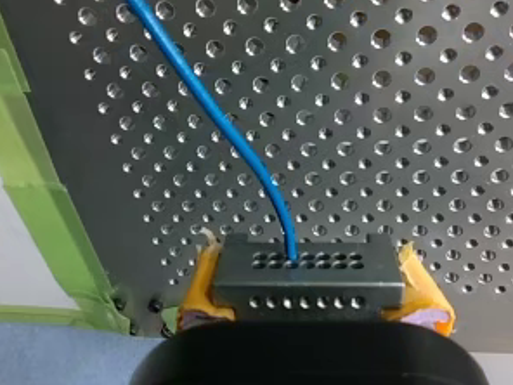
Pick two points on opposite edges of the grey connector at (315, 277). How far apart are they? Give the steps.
Physical span ≈ 4.0 cm
Opposite edges: (214, 276), (401, 278)
Apparent span = √((401 - 214)² + (278 - 276)²) = 187 px
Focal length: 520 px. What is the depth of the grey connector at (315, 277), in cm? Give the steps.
Distance from the camera = focal length · physical span / apparent span = 520 · 4.0 / 187 = 11.1 cm
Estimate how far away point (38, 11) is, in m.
0.256
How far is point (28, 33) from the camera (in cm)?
26.4
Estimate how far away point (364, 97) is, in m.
0.264
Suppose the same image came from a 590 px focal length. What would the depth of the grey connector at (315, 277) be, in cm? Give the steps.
Distance from the camera = focal length · physical span / apparent span = 590 · 4.0 / 187 = 12.6 cm
